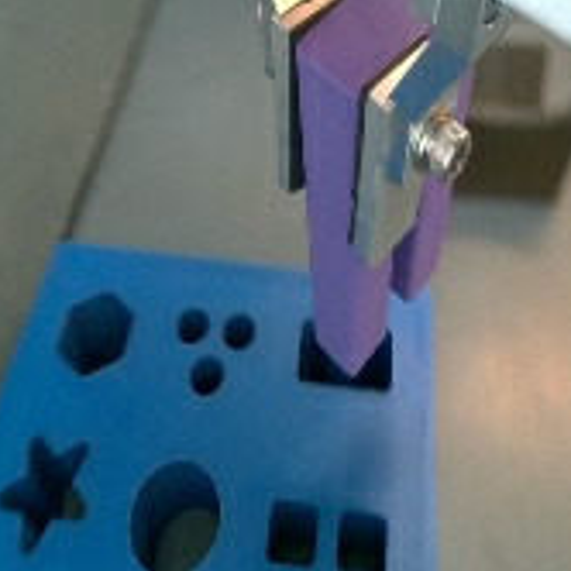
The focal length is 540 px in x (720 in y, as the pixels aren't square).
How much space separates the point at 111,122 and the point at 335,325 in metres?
0.345

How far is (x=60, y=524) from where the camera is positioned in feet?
0.844

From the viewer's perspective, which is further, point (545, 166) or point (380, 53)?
point (545, 166)

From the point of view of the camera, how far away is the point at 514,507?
0.985 ft

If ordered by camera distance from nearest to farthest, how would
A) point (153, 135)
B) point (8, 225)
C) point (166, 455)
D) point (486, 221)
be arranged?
1. point (166, 455)
2. point (8, 225)
3. point (486, 221)
4. point (153, 135)

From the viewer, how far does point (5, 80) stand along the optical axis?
1.286ft

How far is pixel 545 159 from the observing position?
0.384m

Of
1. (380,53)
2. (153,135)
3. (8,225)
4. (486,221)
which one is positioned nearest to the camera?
(380,53)

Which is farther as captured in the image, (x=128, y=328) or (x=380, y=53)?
(x=128, y=328)

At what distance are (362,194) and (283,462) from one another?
16.1 cm

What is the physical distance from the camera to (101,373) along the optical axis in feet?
0.969

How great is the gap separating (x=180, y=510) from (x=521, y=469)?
199 mm

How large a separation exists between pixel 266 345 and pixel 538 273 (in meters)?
0.209

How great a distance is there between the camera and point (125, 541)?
252 mm

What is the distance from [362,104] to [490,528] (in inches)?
9.55

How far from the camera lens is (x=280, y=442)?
27.2cm

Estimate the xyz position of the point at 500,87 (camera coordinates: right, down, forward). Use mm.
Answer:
(182, -125, 448)

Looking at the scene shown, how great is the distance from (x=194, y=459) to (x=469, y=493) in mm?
159

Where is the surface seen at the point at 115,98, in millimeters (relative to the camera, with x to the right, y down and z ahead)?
(-149, -124, 483)

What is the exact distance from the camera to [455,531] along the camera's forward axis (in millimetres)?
296

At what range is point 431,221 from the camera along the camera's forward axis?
188 mm

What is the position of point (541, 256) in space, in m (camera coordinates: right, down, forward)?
(0.187, -0.016, 0.384)

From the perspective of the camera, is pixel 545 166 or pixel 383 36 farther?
pixel 545 166
